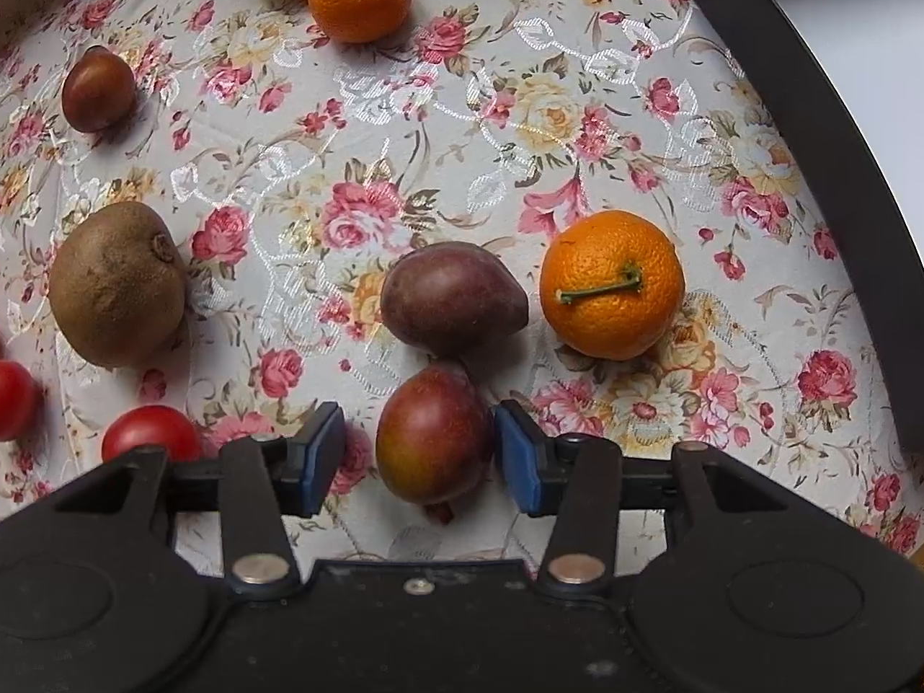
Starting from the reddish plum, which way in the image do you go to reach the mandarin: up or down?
Up.
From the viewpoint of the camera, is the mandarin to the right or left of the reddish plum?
Right.
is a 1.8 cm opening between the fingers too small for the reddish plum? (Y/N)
Y.
